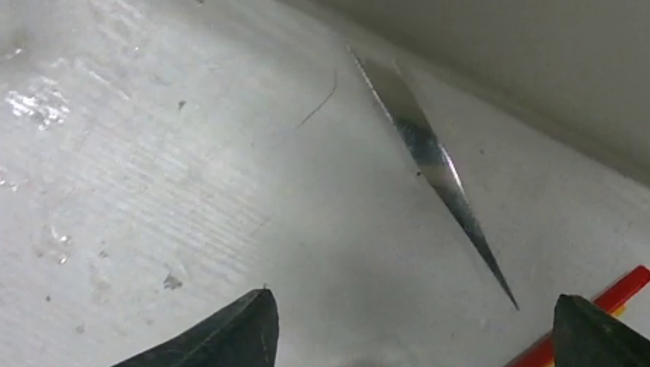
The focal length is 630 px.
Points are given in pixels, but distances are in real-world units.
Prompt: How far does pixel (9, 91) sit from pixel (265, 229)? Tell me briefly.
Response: 0.076 m or so.

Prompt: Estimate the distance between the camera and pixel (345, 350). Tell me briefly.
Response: Looks like 0.192 m.

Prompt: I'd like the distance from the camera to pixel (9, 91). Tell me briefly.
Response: 0.185 m from the camera.

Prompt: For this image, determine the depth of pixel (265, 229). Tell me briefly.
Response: About 0.187 m.

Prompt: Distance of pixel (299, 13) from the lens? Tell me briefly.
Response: Looks like 0.175 m.

